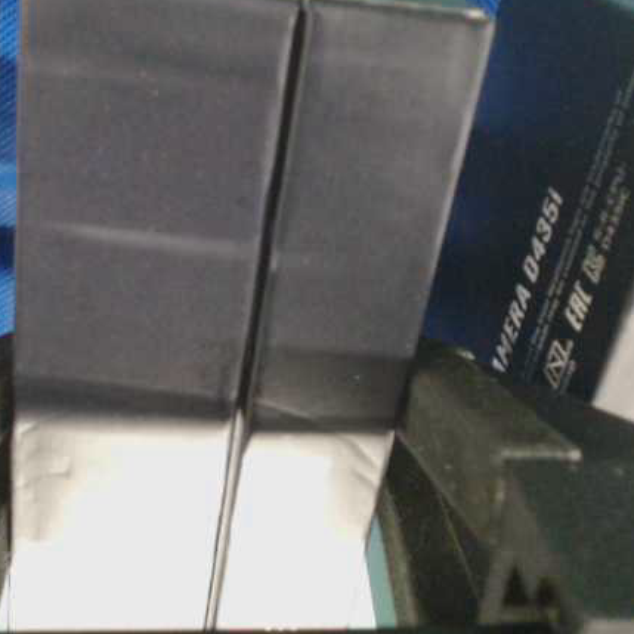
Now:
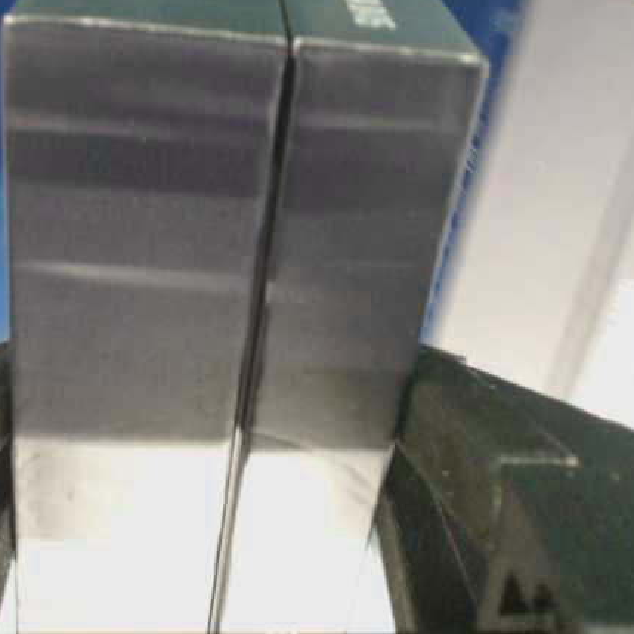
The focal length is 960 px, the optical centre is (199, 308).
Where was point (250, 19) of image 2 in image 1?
moved
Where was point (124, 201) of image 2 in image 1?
moved
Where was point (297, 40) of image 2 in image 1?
moved
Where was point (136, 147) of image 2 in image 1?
moved
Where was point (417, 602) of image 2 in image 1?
on the gripper
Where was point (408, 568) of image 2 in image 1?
on the gripper
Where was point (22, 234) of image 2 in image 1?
moved
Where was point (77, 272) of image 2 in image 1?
moved
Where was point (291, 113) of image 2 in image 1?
moved
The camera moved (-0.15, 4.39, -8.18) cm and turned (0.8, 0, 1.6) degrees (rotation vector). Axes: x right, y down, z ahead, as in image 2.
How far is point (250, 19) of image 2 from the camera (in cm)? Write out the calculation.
Same point in image 1: it moved, so can't triangulate
Estimated depth ≈ 10.1 cm
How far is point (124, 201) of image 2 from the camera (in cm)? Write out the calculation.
Same point in image 1: it moved, so can't triangulate
Estimated depth ≈ 10.6 cm
